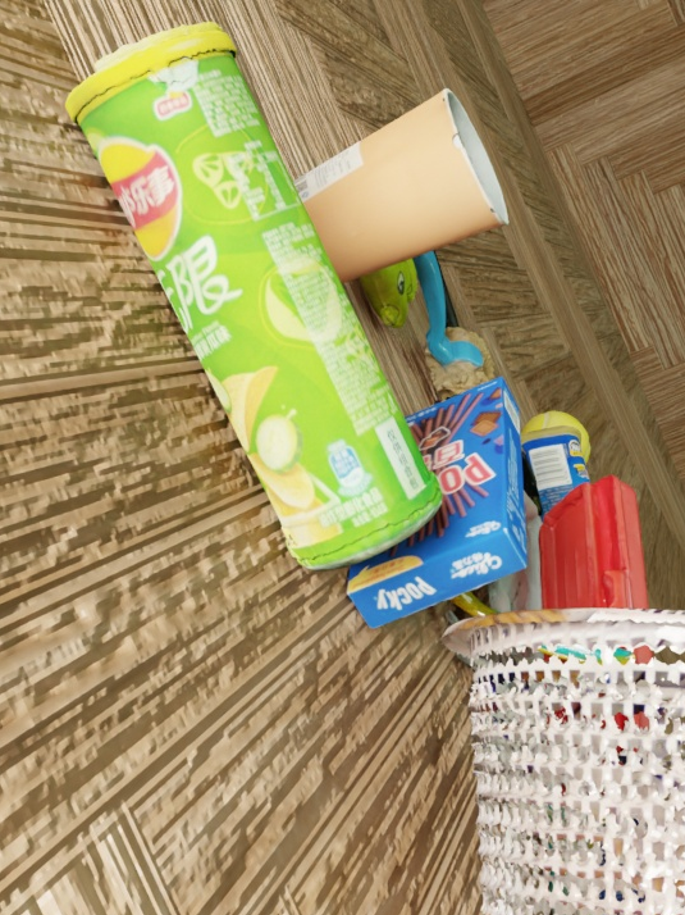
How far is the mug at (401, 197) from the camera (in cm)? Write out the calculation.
Edges: (316, 231), (486, 150)
Actual span across the line of sight ≈ 10.3 cm
Span in the image = √((486 - 316)² + (231 - 150)²) = 188 px
Focal length ≈ 1170 px
Distance = focal length · actual span / span in the image = 1170 · 10.3 / 188 = 64.1 cm
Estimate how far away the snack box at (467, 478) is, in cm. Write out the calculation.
Edges: (502, 379), (368, 625)
Actual span across the line of sight ≈ 14.6 cm
Span in the image = √((502 - 368)² + (625 - 379)²) = 280 px
Distance = focal length · actual span / span in the image = 1170 · 14.6 / 280 = 61.0 cm
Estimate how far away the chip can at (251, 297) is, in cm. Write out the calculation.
Edges: (134, 44), (372, 556)
Actual span across the line of sight ≈ 23.5 cm
Span in the image = √((372 - 134)² + (556 - 44)²) = 565 px
Distance = focal length · actual span / span in the image = 1170 · 23.5 / 565 = 48.7 cm
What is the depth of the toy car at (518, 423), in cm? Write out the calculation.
Edges: (425, 429), (540, 514)
Actual span across the line of sight ≈ 9.9 cm
Span in the image = √((540 - 425)² + (514 - 429)²) = 143 px
Distance = focal length · actual span / span in the image = 1170 · 9.9 / 143 = 81.0 cm
